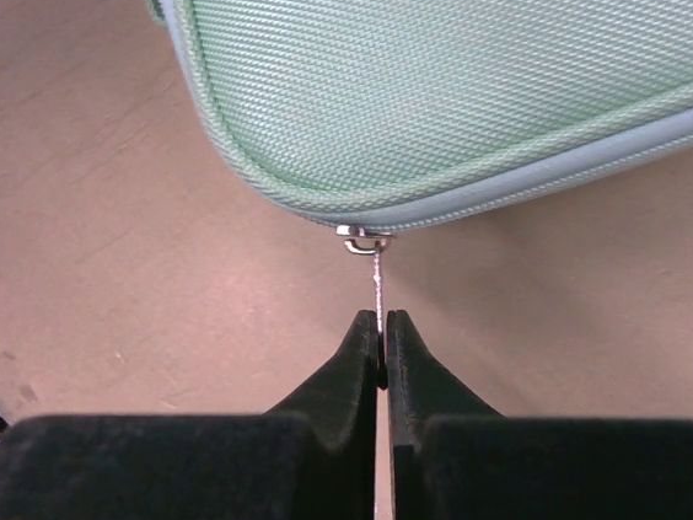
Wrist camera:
Q1. Point (420,253) vs point (361,151): how much deeper into the scene is the first?
[A] 9.0 centimeters [B] 18.6 centimeters
A1. [A] 9.0 centimeters

Q2. What's the depth of point (229,342) in this frame?
[A] 6.5 centimeters [B] 22.9 centimeters [C] 12.2 centimeters
A2. [B] 22.9 centimeters

Q3. Say the depth of point (236,139).
[A] 6.9 centimeters [B] 12.9 centimeters
A3. [B] 12.9 centimeters

